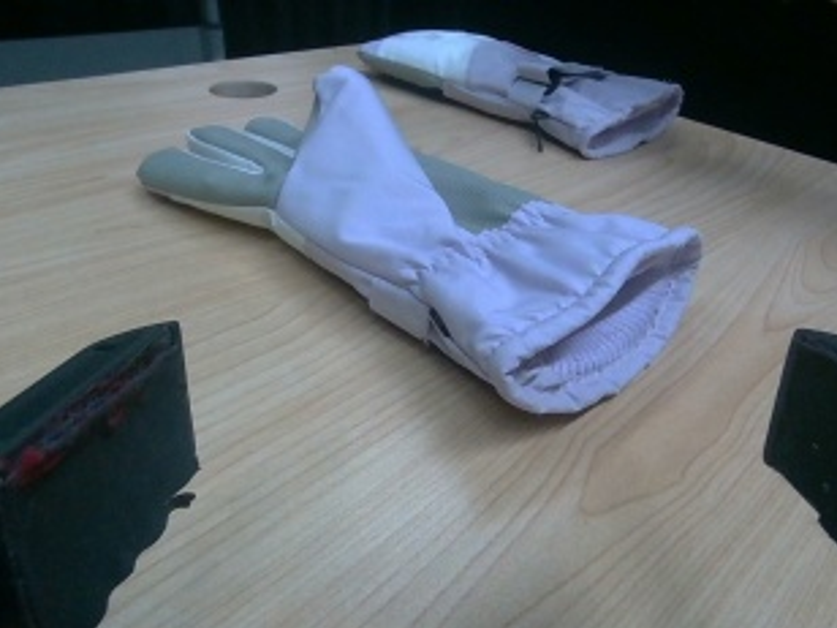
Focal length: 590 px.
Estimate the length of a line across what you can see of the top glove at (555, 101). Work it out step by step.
Physical span ~ 24.3 cm
Opposite edges: (359, 51), (665, 129)
Span in the image = sqrt((665 - 359)**2 + (129 - 51)**2) = 316 px
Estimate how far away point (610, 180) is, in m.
0.342
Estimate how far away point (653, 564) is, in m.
0.143
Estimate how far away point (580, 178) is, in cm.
34.1
